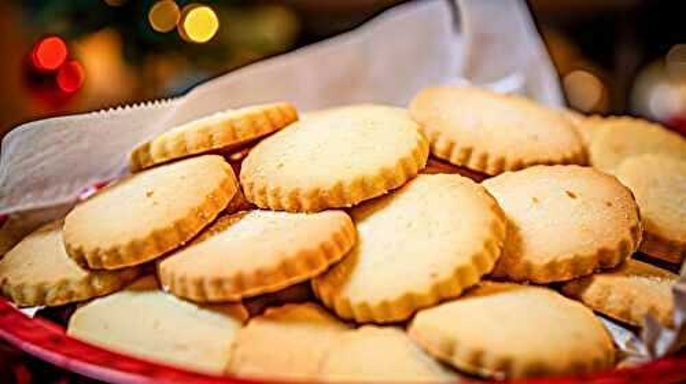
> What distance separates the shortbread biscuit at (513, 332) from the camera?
About 41.0 centimetres from the camera.
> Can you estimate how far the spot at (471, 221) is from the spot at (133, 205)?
Roughly 12.0 centimetres.
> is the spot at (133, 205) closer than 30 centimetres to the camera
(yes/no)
No
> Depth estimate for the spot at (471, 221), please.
Approximately 43.5 centimetres.
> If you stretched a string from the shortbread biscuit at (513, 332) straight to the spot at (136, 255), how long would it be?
Straight line: 13.1 centimetres.
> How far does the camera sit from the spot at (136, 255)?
Looks like 44.2 centimetres.
